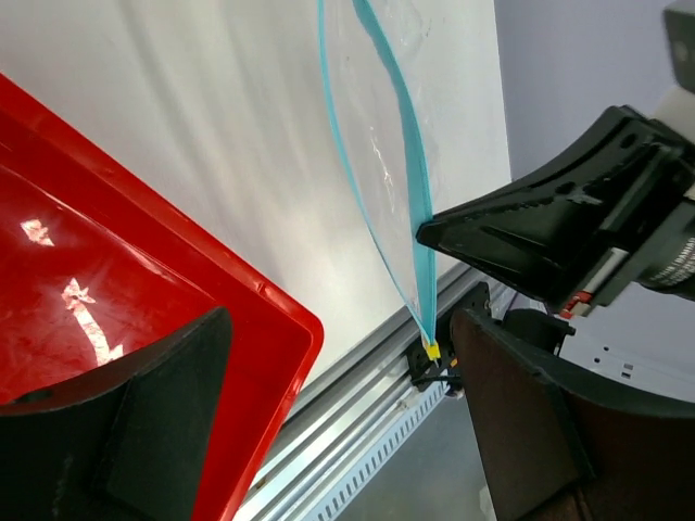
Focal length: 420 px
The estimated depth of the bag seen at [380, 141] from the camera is 18 in.
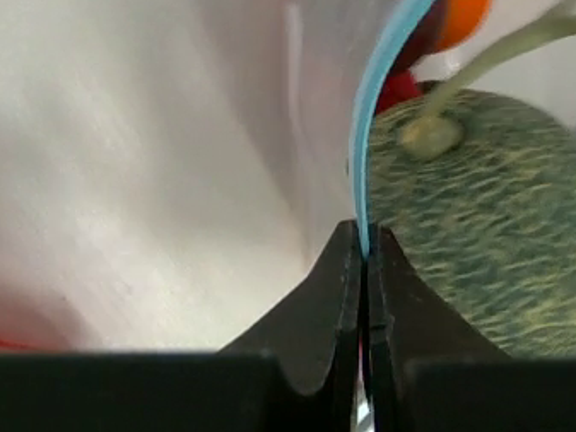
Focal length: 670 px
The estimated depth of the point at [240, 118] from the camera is 14 in.
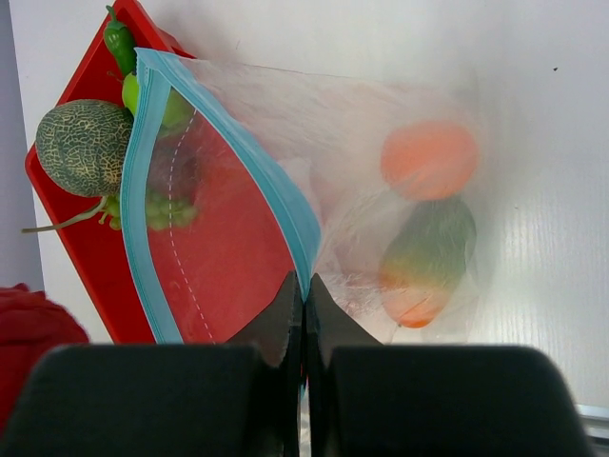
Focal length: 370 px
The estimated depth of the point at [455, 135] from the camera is 13 in.
